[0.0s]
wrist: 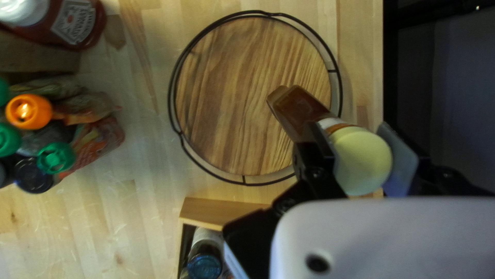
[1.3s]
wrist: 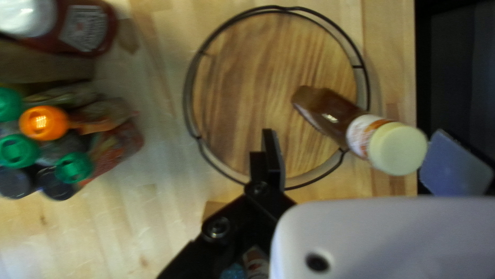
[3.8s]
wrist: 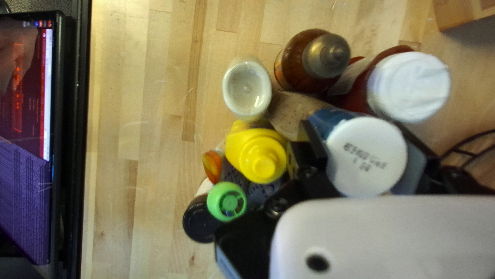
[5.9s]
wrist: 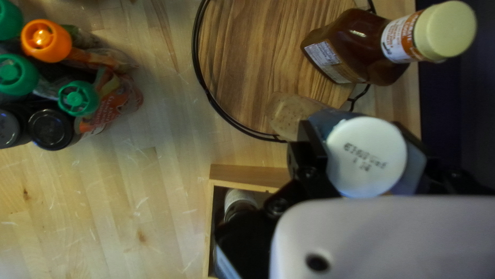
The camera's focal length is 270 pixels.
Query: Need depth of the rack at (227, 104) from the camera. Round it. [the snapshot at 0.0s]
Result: 39 centimetres
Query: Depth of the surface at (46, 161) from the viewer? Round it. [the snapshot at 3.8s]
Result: 36 centimetres
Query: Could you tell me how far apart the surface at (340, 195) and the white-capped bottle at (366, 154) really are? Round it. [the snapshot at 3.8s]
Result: 4 centimetres
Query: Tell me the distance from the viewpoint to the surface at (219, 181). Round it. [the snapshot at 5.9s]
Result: 34 centimetres
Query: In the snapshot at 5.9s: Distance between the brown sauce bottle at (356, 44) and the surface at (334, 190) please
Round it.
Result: 18 centimetres
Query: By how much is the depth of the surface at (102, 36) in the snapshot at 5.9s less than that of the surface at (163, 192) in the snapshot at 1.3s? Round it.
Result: 7 centimetres
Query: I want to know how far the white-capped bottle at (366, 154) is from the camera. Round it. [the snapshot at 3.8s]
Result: 14 centimetres
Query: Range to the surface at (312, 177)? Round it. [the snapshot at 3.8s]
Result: 12 centimetres
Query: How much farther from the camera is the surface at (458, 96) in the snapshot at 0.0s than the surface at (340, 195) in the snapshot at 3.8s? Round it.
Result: 38 centimetres
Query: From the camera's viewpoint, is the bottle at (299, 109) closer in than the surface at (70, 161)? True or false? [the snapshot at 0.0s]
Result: True
